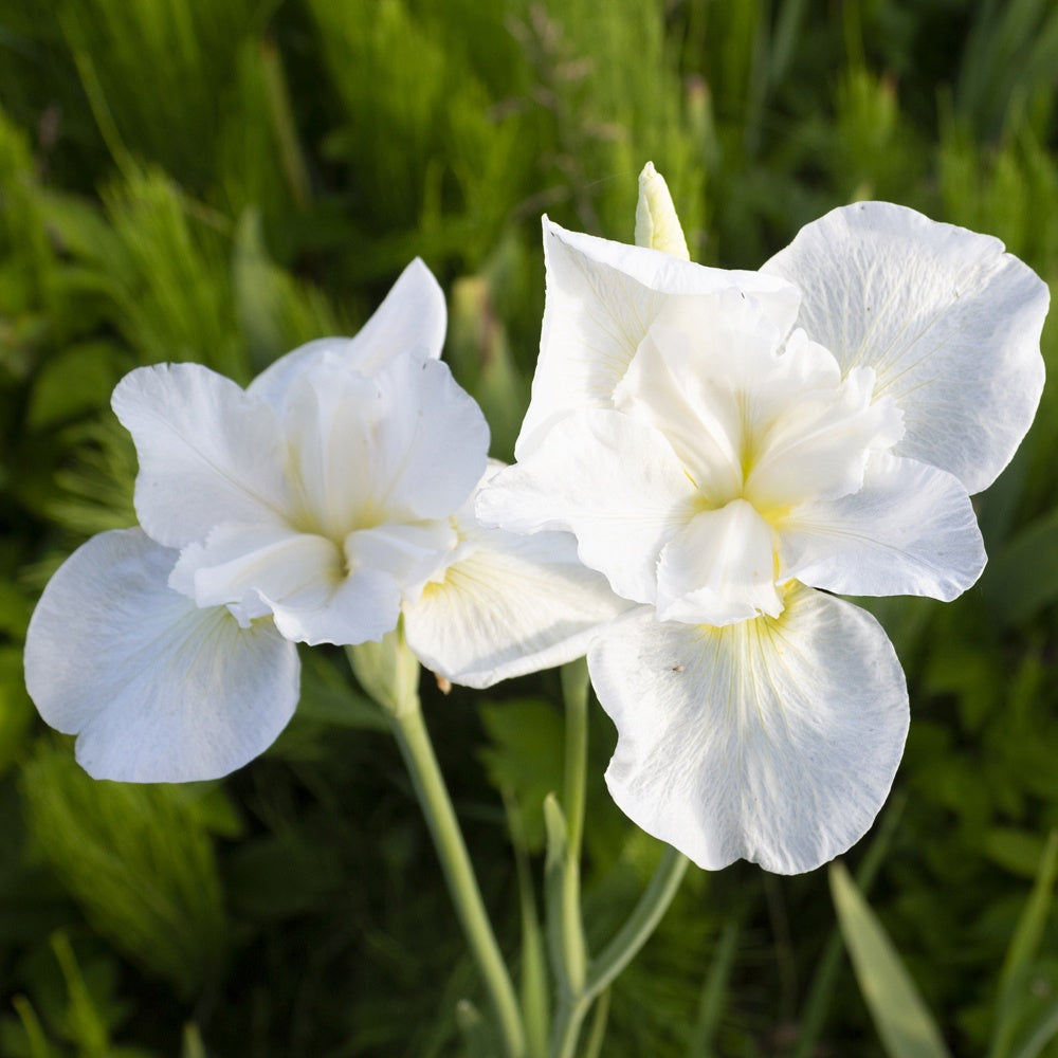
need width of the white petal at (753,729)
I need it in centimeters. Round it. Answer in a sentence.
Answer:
The estimated width of the white petal at (753,729) is 4 centimeters.
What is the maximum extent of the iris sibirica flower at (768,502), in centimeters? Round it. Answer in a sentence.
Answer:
A ruler laid along the iris sibirica flower at (768,502) would read about 11 centimeters.
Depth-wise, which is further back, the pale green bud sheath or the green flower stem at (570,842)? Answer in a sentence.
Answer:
Out of the pale green bud sheath and the green flower stem at (570,842), the one further from the camera is the green flower stem.
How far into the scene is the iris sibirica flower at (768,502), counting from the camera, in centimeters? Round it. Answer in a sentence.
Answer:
The photo places the iris sibirica flower at (768,502) at a depth of 28 centimeters.
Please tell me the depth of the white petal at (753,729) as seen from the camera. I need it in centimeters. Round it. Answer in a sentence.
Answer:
In camera coordinates, the white petal at (753,729) has a depth of 26 centimeters.
